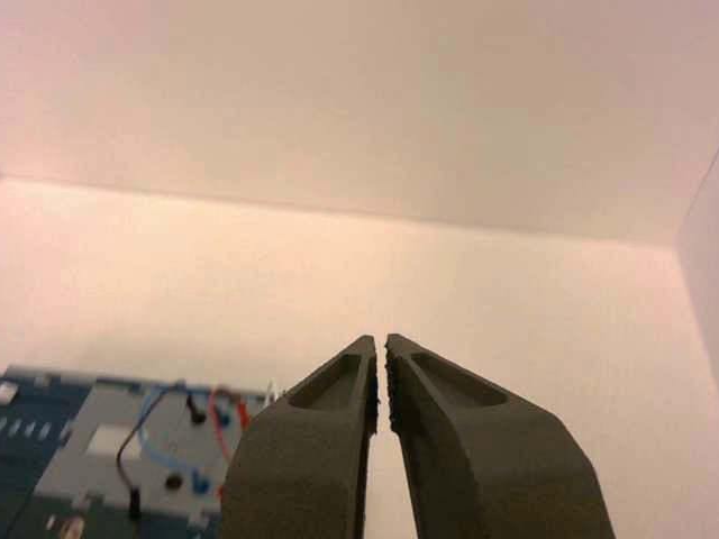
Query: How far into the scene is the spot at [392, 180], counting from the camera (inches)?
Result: 26.2 inches.
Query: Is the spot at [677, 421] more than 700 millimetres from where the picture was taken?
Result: No.
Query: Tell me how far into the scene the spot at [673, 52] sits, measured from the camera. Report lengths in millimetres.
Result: The spot at [673, 52] sits about 487 millimetres away.
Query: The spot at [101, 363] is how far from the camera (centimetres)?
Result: Roughly 57.0 centimetres.
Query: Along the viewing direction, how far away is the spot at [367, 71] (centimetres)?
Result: 56.8 centimetres, roughly.
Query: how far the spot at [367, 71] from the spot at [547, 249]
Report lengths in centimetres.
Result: It comes to 34.3 centimetres.
